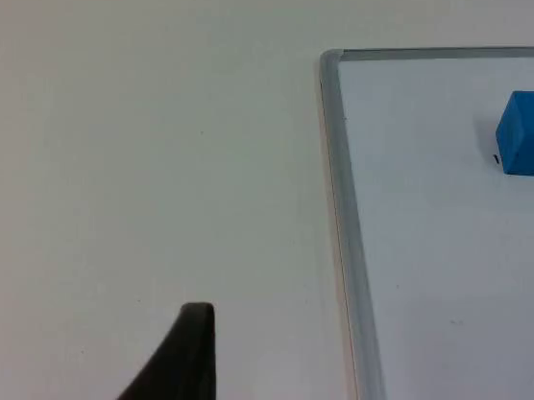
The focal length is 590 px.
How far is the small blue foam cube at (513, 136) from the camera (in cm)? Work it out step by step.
True size ≈ 6.6 cm
Opposite edges: (513, 91), (513, 175)
Size in pixels = 175 − 91 = 84 px
Distance = focal length × true size / size in pixels = 590 × 6.6 / 84 = 46.4 cm
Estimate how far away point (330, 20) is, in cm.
63.5
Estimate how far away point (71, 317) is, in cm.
40.9
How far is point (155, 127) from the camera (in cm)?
53.1
